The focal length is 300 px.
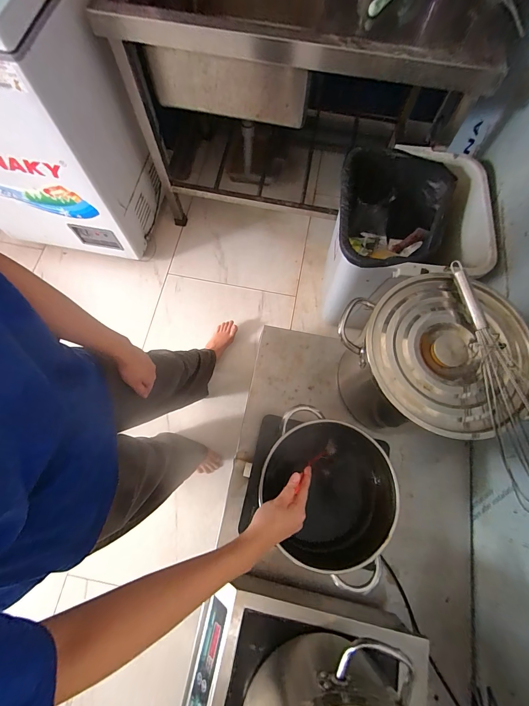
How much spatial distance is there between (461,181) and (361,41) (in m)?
0.47

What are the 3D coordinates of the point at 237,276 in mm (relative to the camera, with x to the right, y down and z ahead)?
(-120, -343, 1356)

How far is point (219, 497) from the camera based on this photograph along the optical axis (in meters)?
1.09

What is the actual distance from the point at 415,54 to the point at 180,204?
967mm

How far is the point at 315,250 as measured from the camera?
1.34m

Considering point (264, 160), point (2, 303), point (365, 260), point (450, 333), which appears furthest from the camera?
point (264, 160)

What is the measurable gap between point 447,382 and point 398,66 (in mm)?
799

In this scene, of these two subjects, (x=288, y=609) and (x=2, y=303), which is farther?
(x=288, y=609)

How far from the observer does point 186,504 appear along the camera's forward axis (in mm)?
1075

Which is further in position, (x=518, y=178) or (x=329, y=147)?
(x=329, y=147)

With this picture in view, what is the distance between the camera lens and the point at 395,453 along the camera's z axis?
796 mm

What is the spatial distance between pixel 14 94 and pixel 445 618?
5.097 feet

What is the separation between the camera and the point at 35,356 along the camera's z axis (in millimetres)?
289

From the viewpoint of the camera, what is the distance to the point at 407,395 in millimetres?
545

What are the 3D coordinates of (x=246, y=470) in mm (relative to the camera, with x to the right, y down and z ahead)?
(-43, 287, 740)

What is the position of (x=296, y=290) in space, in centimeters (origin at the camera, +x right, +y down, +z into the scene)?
(13.9, -27.6, 132.7)

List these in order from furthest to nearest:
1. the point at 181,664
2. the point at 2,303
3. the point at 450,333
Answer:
1. the point at 181,664
2. the point at 450,333
3. the point at 2,303

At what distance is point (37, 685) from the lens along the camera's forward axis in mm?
233

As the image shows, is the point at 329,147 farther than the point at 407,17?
Yes

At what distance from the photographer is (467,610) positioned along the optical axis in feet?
2.21

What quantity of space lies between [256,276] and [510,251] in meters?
0.88

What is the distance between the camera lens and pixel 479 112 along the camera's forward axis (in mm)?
1057

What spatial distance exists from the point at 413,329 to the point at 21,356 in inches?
23.32
